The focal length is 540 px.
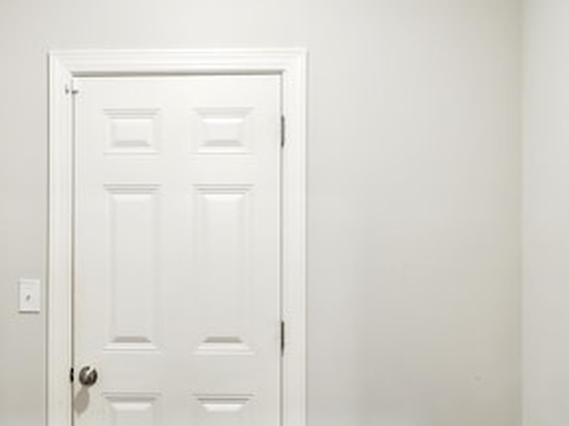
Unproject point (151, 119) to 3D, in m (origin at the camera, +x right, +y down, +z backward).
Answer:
(-0.52, -0.35, -2.12)

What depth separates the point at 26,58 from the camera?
209 cm

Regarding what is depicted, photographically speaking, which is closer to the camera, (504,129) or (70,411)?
(70,411)

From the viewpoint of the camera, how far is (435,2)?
2.32 m

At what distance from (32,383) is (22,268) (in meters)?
0.45

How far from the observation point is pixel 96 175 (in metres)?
2.06

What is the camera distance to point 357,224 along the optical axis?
217cm

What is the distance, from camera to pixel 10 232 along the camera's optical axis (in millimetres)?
1997

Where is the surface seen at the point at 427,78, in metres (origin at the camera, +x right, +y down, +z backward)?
(0.53, -0.50, -2.28)

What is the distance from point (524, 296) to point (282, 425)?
1.05m

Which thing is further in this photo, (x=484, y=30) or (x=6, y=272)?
(x=484, y=30)

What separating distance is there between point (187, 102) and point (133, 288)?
0.75m

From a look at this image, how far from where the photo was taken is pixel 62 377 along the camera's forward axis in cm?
194

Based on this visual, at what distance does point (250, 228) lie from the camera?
83.2 inches

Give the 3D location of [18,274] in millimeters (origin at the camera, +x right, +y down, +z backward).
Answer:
(-1037, 238, -1986)

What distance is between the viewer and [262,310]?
207cm

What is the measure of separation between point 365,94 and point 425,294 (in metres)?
0.81

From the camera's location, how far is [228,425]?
6.58 ft

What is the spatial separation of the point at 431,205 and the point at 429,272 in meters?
0.26

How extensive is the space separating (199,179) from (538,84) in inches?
51.2
